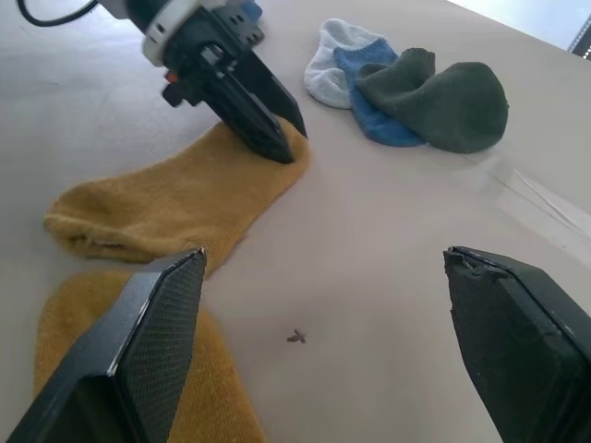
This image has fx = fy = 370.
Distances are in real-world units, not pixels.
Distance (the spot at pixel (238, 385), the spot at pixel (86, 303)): 3.0 inches
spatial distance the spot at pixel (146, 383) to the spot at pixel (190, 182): 6.8 inches
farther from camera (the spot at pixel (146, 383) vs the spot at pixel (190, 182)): the spot at pixel (190, 182)
